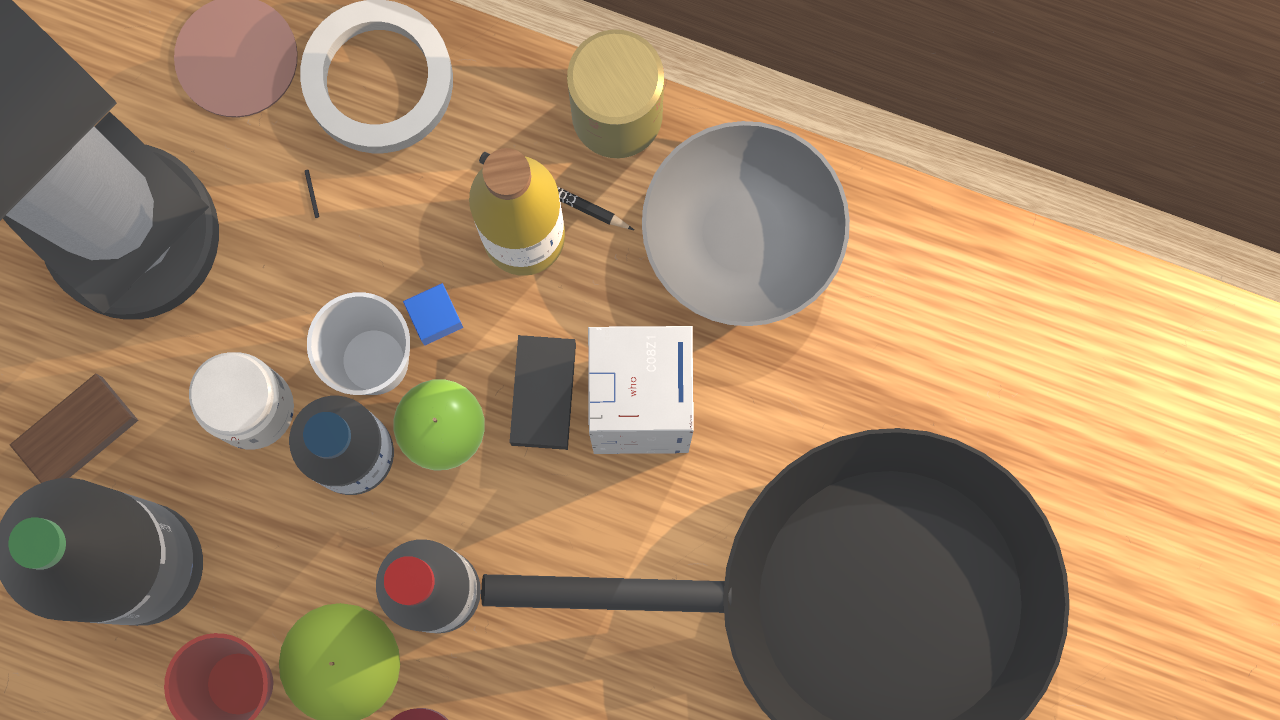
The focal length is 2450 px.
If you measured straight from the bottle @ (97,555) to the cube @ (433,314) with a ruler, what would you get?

Approximately 0.35 metres.

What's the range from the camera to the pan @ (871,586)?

Maybe 1.74 metres.

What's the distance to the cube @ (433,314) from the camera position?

The cube @ (433,314) sits about 1.73 metres away.

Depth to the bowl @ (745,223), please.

I'd say 1.77 metres.

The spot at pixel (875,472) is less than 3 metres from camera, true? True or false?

true

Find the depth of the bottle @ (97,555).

Close to 1.48 metres.

